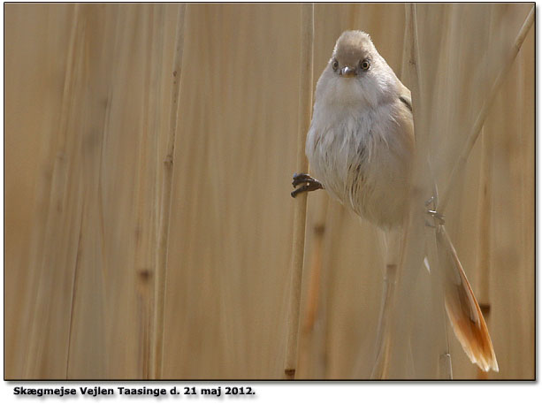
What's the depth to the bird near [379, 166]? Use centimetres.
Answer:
40.2 centimetres
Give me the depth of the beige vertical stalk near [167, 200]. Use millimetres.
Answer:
372 millimetres
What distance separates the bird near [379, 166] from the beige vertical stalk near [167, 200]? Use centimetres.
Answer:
9.8 centimetres
